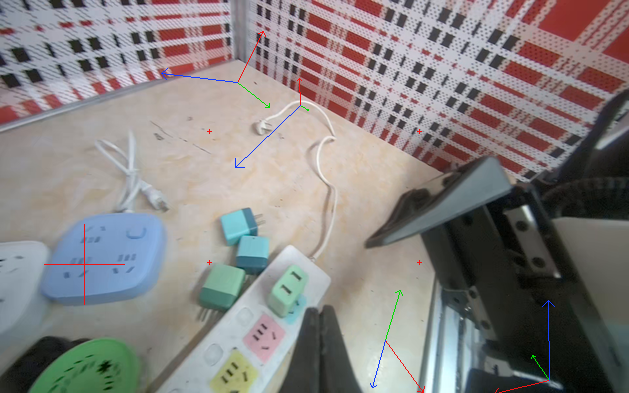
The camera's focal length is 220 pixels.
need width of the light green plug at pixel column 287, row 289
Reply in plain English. 29 mm wide.
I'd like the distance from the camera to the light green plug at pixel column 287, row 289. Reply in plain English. 236 mm from the camera.
